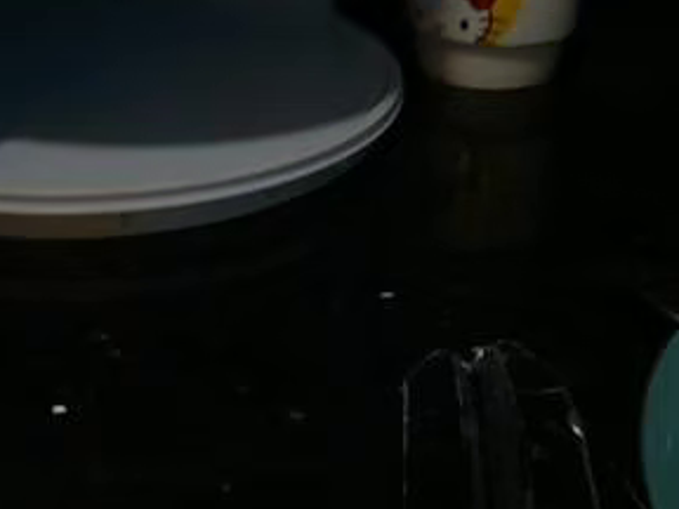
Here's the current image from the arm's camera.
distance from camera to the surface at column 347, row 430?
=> 0.249 meters
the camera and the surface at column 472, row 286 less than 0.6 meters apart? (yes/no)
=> yes
